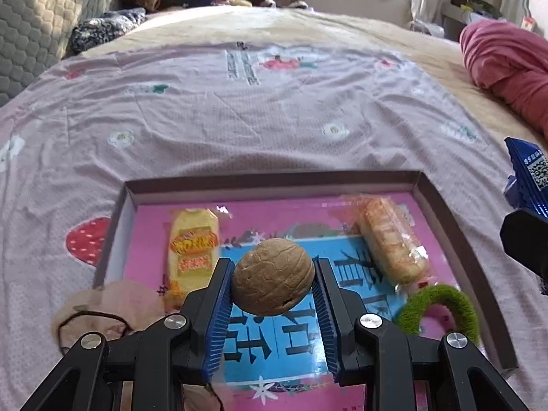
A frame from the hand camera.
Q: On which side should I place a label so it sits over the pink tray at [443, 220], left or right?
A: right
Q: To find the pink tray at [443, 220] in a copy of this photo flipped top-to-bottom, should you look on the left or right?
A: right
